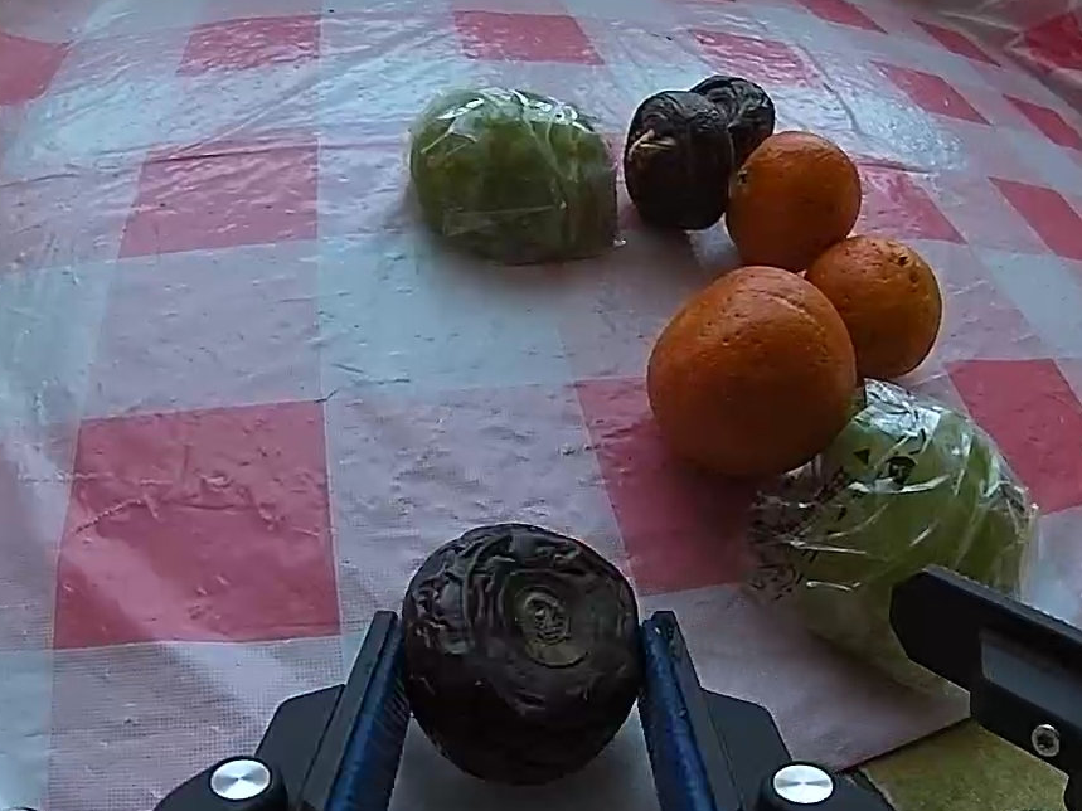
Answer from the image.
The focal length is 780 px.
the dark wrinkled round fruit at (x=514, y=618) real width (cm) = 3.4
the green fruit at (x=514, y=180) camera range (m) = 0.188
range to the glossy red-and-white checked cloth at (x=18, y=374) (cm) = 15.8
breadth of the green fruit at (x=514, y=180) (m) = 0.053
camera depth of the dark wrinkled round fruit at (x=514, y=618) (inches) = 4.3
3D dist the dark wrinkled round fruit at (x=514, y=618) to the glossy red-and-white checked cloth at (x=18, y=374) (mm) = 138
